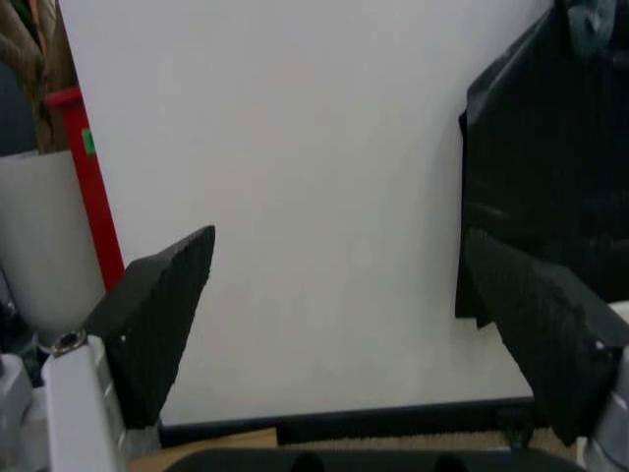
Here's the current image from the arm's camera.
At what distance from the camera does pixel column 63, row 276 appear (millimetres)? Somewhere near 813 millimetres.
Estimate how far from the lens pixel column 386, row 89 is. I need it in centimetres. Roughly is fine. The depth is 50 centimetres.
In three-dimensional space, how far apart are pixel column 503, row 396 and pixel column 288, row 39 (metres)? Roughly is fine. Around 0.64 metres, point to point.
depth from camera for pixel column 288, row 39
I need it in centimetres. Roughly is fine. That's 49 centimetres.
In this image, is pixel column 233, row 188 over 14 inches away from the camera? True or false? True.
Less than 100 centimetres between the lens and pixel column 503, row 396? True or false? True.
